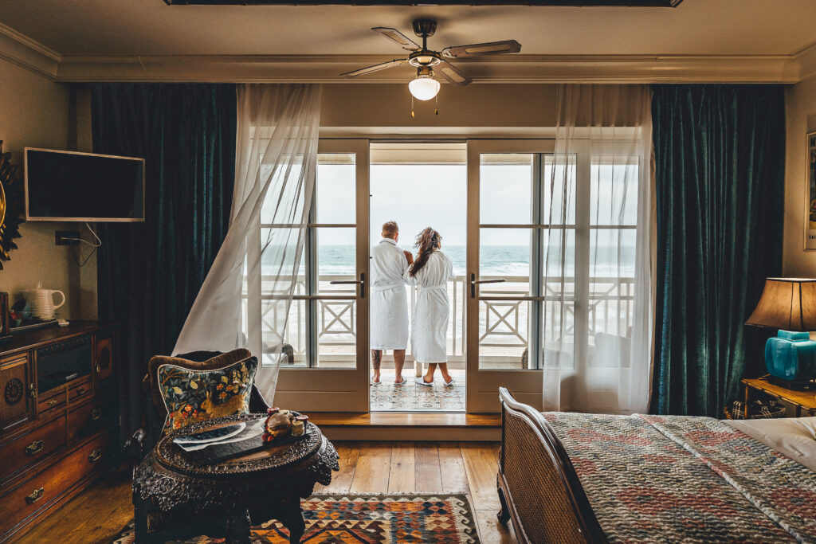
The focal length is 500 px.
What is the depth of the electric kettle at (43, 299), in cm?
286.9
